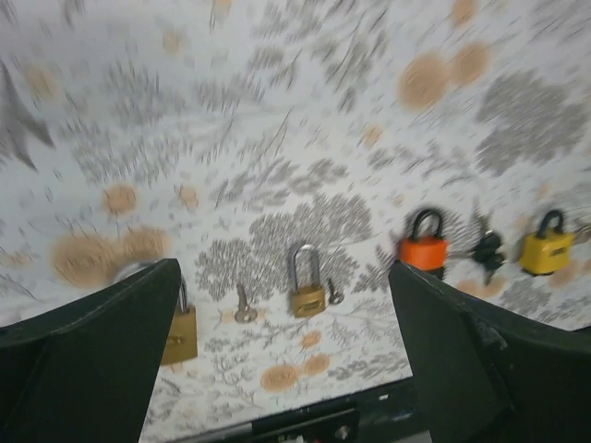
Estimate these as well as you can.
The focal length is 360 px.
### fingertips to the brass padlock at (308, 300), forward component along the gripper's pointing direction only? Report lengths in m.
0.071 meters.

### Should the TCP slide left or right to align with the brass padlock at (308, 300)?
Right.

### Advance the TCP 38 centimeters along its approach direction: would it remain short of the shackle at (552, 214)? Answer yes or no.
No.

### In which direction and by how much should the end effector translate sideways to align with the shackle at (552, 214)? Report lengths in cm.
Right 26.4 centimeters.

